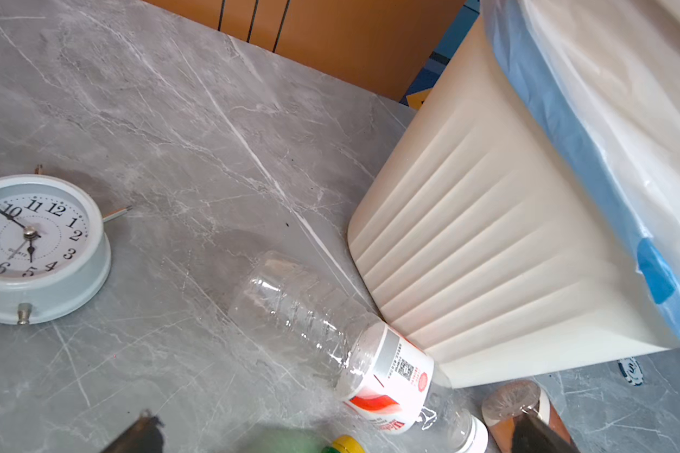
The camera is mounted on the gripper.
**Seen from the camera, would moving rightward make the gripper's sideways miss of the white alarm clock worse?**
yes

**Would the white alarm clock be cut away before the middle if you cropped the photo bit by bit from its right side?**
no

